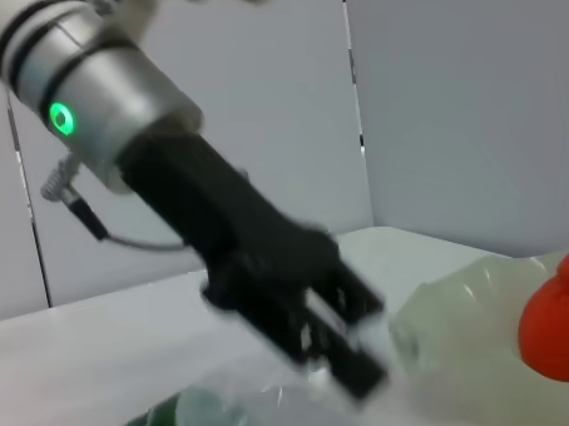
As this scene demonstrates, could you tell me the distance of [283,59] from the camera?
894 millimetres

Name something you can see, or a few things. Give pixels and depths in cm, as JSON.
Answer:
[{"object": "pale panelled wall", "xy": [496, 55], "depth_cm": 72.7}]

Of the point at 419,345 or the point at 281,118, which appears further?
the point at 281,118

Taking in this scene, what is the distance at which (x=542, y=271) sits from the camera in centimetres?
54.0

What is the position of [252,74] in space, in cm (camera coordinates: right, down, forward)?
(-3.7, -16.1, 88.0)

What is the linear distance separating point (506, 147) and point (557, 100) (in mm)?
79

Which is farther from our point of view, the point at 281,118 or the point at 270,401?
the point at 281,118

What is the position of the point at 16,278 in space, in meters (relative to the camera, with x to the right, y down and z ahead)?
(-0.273, 0.067, 0.797)

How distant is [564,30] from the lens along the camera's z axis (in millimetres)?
653

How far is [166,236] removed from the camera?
2.826 ft

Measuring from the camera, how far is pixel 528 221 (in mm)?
739

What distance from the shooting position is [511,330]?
52.6 centimetres

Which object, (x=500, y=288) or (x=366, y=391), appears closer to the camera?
(x=366, y=391)

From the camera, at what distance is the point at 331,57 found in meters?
0.920

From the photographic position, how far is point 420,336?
47.2cm

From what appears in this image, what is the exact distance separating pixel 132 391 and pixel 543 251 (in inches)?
16.06

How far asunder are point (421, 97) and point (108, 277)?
15.65 inches

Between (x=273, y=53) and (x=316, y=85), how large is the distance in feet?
0.221
